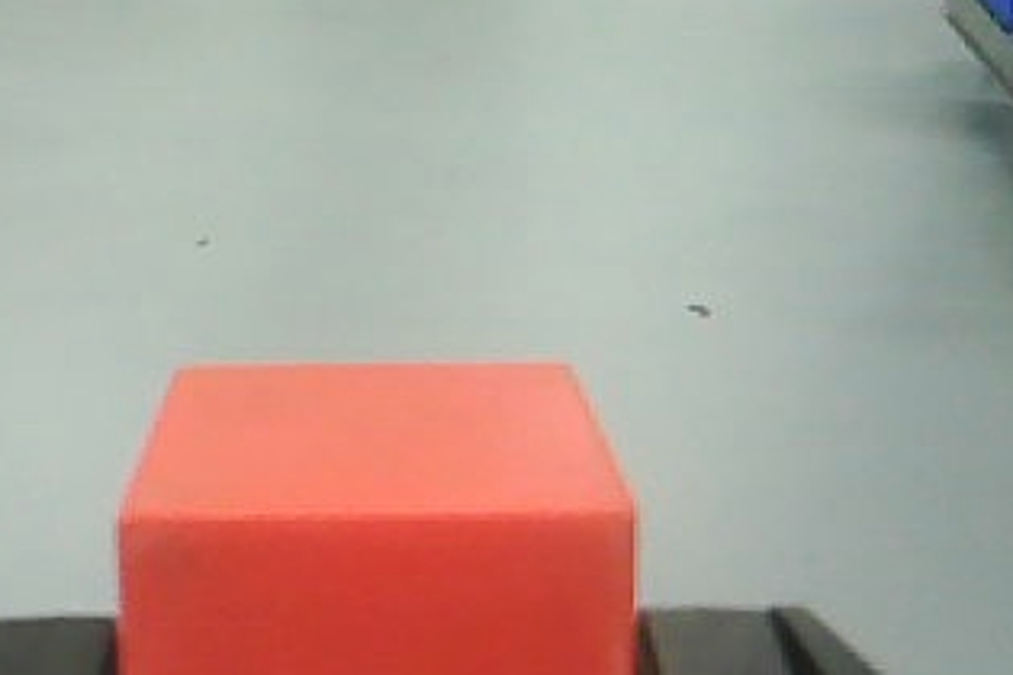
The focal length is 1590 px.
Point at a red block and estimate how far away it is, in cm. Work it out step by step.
Location: (377, 634)
Endpoints: (120, 665), (631, 665)
Size in pixels = 631 − 120 = 511 px
Physical size ≈ 3.5 cm
Distance from the camera = focal length × physical size / size in pixels = 1590 × 3.5 / 511 = 10.9 cm
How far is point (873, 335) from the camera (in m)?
2.055
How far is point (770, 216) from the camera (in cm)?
235.9
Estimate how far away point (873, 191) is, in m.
2.429
